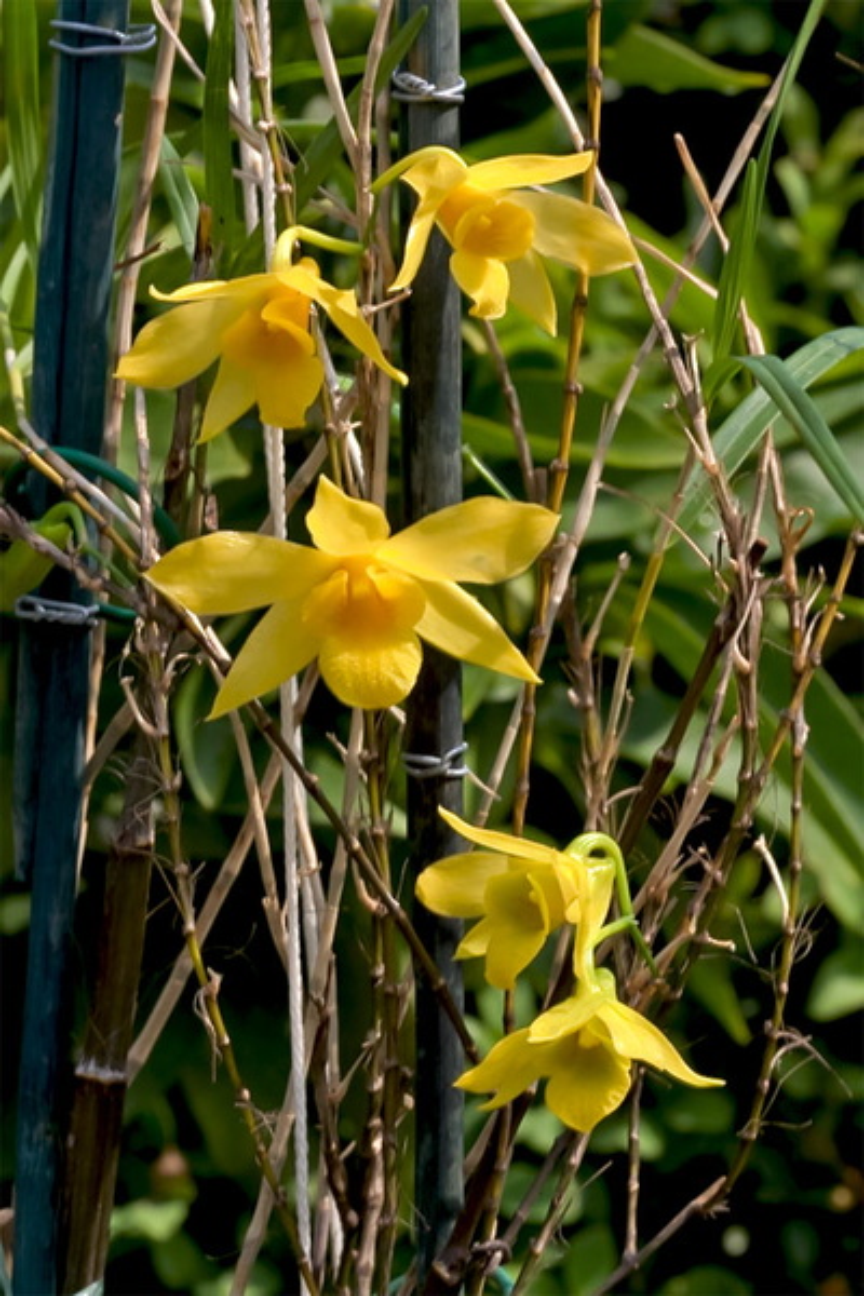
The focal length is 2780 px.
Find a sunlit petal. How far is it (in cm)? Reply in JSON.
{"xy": [238, 571], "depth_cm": 35.3}
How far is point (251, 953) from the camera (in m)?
0.581
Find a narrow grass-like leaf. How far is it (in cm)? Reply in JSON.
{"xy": [735, 277], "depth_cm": 37.7}
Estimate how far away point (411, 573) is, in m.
0.353
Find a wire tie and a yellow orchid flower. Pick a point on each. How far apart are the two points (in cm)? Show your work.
Wire tie: at (117, 46), depth ≈ 40.6 cm
Yellow orchid flower: at (359, 595), depth ≈ 35.1 cm
Difference across the image ≈ 8.9 cm
Depth difference = 40.6 − 35.1 = 5.5 cm
Total distance = √(difference across the image² + depth difference²) = √(8.9² + 5.5²) = 10.5 cm
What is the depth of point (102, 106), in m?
0.408
